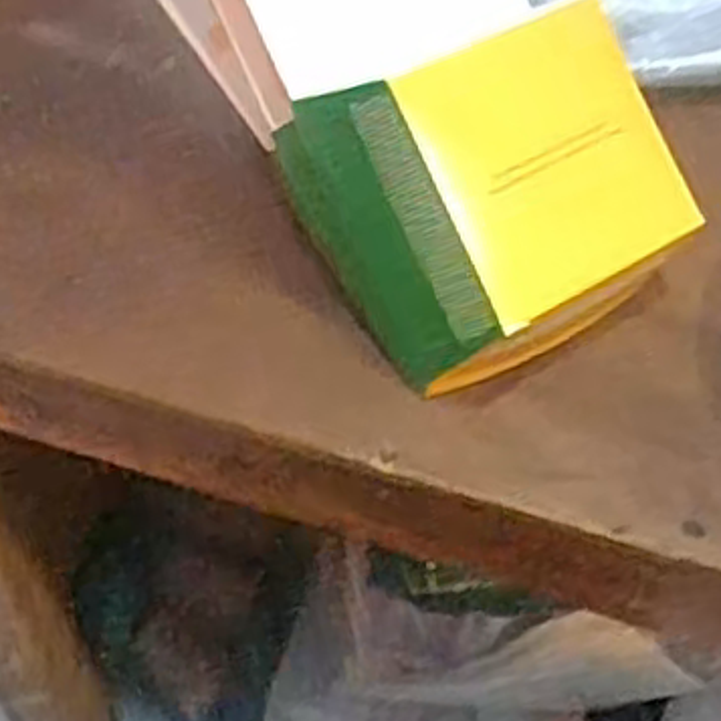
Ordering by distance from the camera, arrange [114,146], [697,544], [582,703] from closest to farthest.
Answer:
1. [697,544]
2. [114,146]
3. [582,703]

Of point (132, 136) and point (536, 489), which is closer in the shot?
point (536, 489)

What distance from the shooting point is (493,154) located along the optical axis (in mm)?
399

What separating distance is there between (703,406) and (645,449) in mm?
28

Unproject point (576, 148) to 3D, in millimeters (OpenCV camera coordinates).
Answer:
(71, -70, 408)

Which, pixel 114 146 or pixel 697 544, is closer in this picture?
pixel 697 544

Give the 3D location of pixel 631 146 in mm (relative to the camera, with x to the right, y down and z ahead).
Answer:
(90, -71, 414)

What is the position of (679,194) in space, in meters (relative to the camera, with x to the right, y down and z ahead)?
(0.107, -0.056, 0.419)

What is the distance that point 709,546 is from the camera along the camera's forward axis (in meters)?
0.425

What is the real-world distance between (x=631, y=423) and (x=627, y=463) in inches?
0.71

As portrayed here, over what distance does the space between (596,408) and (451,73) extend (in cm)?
14.0

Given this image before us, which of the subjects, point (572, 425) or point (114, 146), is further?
point (114, 146)

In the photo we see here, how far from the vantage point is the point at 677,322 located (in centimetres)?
47.8

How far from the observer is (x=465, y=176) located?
0.395 m

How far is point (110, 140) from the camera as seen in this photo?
503 mm

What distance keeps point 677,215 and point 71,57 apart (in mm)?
259

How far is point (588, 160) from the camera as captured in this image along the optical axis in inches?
16.14

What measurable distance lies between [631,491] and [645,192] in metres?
0.104

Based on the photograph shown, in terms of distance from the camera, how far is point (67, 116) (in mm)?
506

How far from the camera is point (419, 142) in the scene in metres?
0.388

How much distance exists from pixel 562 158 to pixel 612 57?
0.039 m

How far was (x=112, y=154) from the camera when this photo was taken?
0.499m

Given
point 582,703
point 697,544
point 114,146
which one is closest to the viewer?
point 697,544
